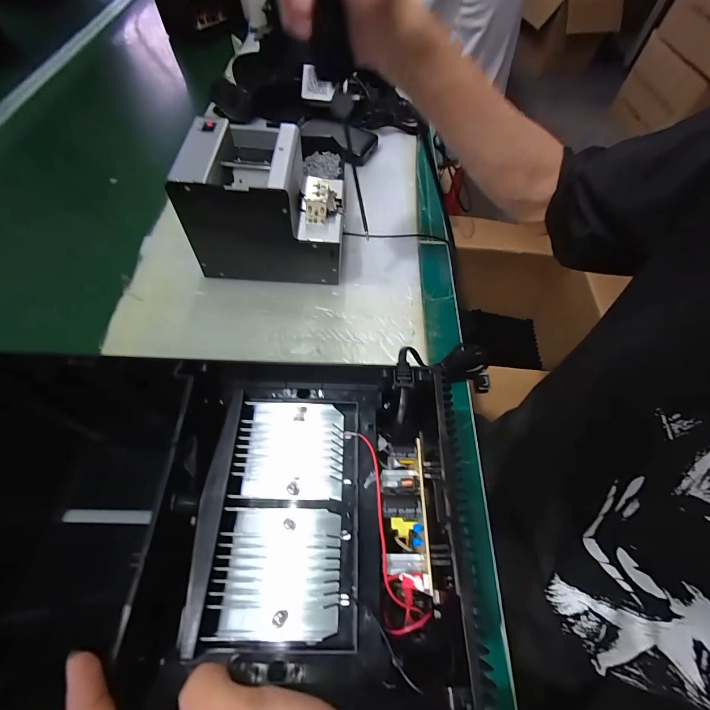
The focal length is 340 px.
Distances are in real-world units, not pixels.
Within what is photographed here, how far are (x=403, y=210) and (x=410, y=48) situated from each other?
0.342 meters

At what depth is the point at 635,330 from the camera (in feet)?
0.879

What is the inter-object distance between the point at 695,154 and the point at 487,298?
103.4cm

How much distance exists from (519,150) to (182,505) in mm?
406

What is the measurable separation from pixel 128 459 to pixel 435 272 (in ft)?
1.433

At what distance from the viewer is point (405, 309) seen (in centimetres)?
45.7

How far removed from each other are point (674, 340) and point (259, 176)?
0.428 metres

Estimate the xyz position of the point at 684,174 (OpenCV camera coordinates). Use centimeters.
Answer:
(21.7, -11.9, 22.6)

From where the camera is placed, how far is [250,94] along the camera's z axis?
62.3cm

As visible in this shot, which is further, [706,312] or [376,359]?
[376,359]

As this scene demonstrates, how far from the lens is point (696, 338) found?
0.246 meters

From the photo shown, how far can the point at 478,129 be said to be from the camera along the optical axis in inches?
12.13

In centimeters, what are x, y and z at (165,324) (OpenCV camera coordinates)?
(-23.5, -3.7, 42.5)

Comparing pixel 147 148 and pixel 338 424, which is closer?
pixel 338 424

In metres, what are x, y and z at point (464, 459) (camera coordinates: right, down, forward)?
(0.118, 0.113, 0.372)

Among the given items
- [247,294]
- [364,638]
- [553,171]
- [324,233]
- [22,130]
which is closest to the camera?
[364,638]

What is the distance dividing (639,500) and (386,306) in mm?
316

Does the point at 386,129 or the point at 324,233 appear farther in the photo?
the point at 386,129

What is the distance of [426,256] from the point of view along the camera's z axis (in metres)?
0.516

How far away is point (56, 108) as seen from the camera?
3.250 ft

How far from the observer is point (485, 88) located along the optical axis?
29.3 centimetres

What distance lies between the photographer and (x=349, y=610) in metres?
0.214

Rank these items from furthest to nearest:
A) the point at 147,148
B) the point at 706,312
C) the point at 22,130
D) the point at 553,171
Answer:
the point at 147,148 > the point at 22,130 > the point at 553,171 > the point at 706,312
